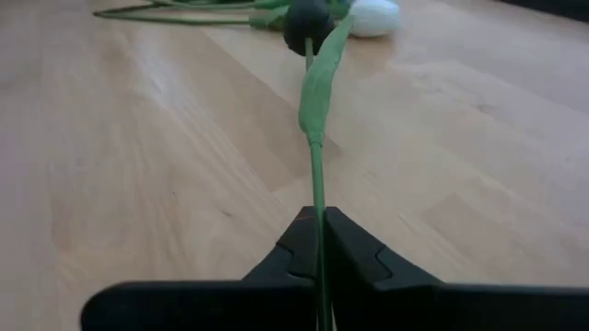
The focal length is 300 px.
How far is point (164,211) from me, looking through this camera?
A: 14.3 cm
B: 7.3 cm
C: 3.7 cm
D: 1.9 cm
A
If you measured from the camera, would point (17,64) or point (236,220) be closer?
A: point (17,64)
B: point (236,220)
B
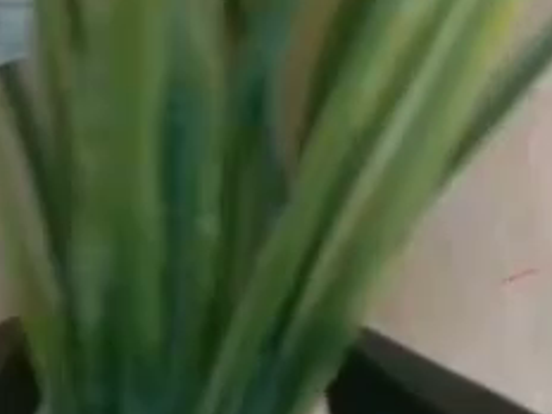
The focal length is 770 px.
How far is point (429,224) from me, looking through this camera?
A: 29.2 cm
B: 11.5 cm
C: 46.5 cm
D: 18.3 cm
B
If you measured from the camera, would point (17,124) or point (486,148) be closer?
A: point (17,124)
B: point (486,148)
A
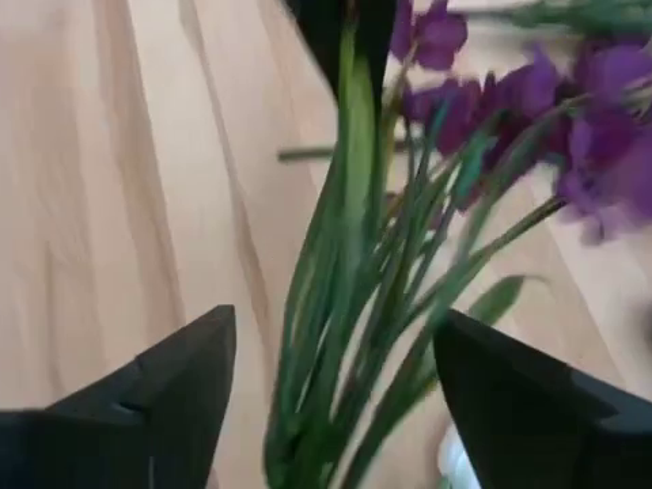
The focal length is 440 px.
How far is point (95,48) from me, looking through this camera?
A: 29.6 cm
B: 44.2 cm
A
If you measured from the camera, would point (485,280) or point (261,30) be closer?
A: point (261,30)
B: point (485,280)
B
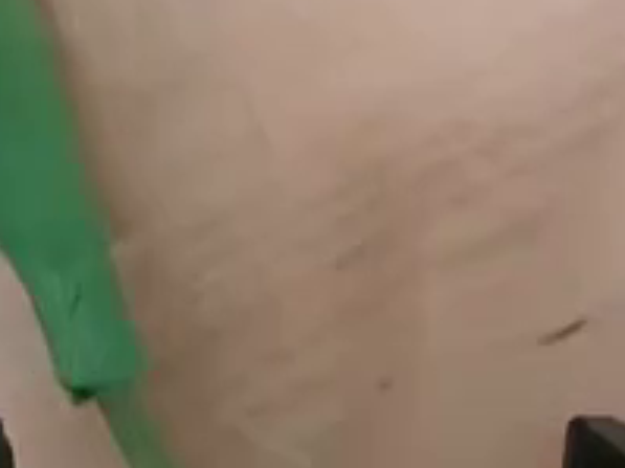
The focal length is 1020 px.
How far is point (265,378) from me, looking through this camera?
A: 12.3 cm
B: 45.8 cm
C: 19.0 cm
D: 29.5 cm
A
